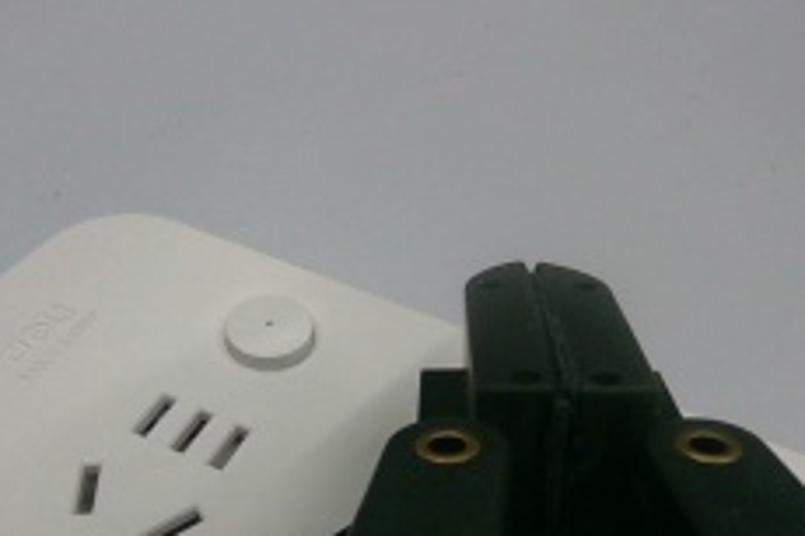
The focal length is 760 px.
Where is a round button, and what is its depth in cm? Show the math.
Position in the image: (271, 327)
Endpoints: (225, 332), (313, 332)
Apparent size = 313 − 225 = 88 px
Real size ≈ 1.4 cm
Distance = focal length × real size ÷ apparent size = 760 × 1.4 ÷ 88 = 12.1 cm
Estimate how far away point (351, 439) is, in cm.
11.6
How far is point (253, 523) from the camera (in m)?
0.104
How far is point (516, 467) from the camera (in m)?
0.084
